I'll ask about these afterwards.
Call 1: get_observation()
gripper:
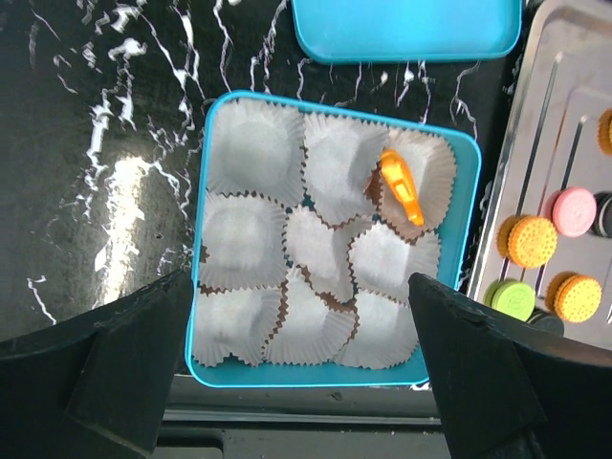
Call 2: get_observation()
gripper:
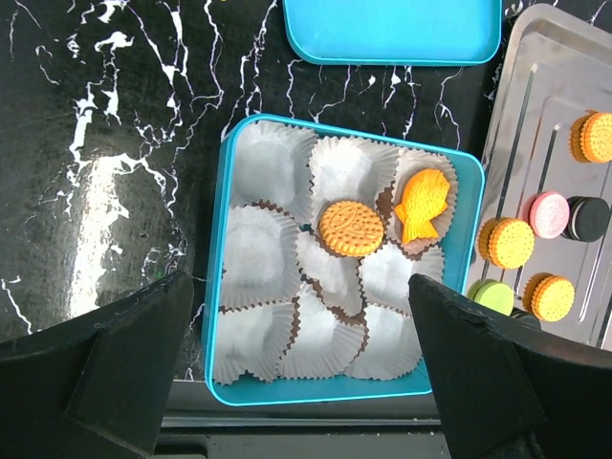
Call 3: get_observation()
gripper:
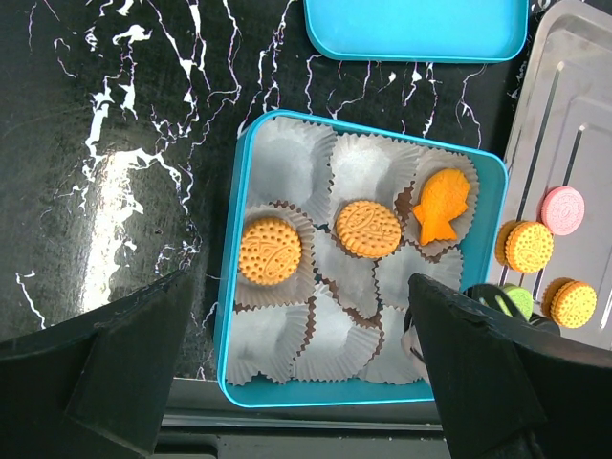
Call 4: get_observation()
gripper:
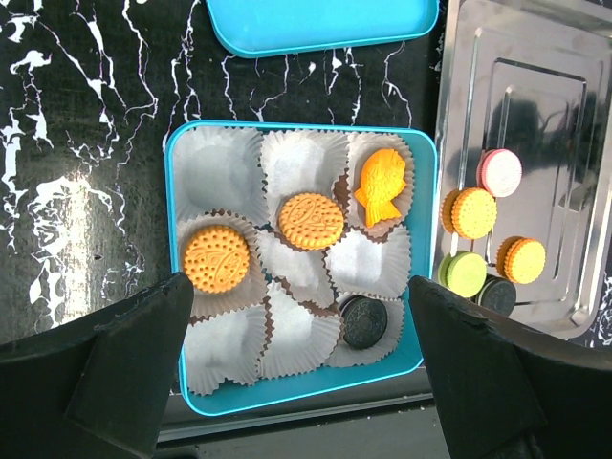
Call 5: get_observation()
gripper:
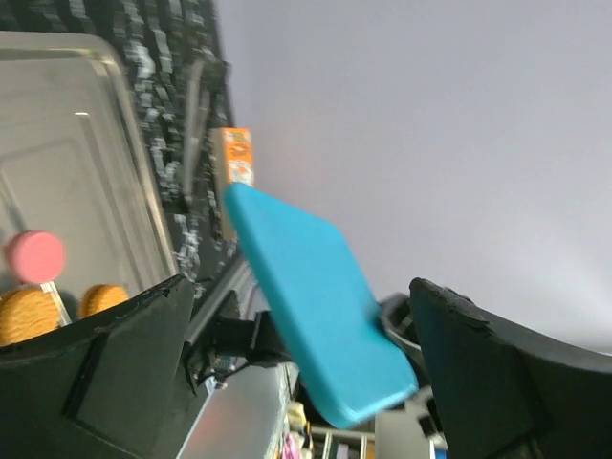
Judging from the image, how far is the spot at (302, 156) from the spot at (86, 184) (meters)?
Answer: I'd say 0.474 m.
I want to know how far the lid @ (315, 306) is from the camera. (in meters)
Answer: About 0.259 m from the camera.
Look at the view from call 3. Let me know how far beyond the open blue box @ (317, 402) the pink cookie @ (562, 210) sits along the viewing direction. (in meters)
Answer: Roughly 0.093 m farther from the camera.
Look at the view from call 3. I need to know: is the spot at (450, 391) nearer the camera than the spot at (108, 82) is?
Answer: Yes.
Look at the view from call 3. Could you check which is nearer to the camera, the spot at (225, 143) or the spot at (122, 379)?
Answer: The spot at (122, 379) is closest.
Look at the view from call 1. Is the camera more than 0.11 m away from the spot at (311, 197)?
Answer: Yes.
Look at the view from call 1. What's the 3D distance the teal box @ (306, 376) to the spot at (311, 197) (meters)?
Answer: My estimate is 0.127 m.
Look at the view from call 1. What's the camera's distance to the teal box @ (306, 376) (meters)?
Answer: Roughly 0.266 m from the viewpoint.
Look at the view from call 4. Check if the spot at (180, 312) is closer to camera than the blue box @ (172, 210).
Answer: Yes.
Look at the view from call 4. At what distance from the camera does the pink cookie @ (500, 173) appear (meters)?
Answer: The camera is 0.354 m from the pink cookie @ (500, 173).
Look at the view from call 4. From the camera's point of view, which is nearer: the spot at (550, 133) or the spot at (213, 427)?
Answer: The nearer one is the spot at (213, 427).
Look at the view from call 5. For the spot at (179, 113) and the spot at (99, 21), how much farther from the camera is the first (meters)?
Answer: Close to 0.149 m.
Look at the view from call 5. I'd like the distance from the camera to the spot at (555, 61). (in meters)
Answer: The spot at (555, 61) sits about 0.634 m away.
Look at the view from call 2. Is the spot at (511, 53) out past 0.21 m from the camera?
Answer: Yes.
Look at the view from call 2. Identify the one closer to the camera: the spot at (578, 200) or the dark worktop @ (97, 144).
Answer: The dark worktop @ (97, 144) is closer.
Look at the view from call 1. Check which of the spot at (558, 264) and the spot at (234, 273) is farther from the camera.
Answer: the spot at (558, 264)
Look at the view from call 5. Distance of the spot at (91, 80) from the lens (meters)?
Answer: Depth: 0.371 m.
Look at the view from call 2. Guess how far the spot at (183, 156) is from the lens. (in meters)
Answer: Depth: 0.258 m.
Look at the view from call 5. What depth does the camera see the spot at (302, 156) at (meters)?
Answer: About 0.778 m from the camera.
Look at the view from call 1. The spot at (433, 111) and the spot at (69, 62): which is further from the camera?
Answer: The more distant is the spot at (433, 111).
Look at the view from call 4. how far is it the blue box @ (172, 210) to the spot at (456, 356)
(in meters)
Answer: Approximately 0.165 m.
